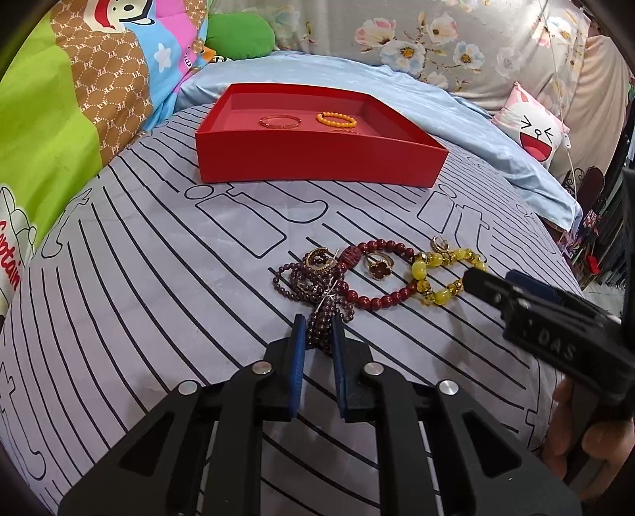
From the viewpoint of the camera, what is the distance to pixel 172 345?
107 millimetres

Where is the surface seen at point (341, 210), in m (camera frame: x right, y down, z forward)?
(0.020, -0.038, 0.193)

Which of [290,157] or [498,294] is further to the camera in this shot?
[290,157]

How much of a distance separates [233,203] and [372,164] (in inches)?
5.02

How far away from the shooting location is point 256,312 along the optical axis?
129 millimetres

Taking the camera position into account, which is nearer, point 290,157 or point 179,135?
point 290,157

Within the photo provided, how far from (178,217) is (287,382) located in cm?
15.1

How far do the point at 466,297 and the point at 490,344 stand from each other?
42 millimetres

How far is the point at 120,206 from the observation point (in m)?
0.161

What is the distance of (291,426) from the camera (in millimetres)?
93

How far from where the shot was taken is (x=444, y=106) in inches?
25.12

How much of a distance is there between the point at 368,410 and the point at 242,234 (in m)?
0.136

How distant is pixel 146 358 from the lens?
98 millimetres

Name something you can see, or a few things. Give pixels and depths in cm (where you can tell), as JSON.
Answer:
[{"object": "red box", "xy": [317, 162], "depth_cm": 20.1}, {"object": "striped bedsheet", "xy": [158, 278], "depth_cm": 12.9}, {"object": "tangled dark purple beaded strand", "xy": [317, 296]}]

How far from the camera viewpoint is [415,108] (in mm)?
429

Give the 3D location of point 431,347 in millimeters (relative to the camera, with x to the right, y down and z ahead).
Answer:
(69, 54, 129)

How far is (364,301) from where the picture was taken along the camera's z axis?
139 millimetres

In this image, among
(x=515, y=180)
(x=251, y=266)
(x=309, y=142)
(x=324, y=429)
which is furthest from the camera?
(x=515, y=180)
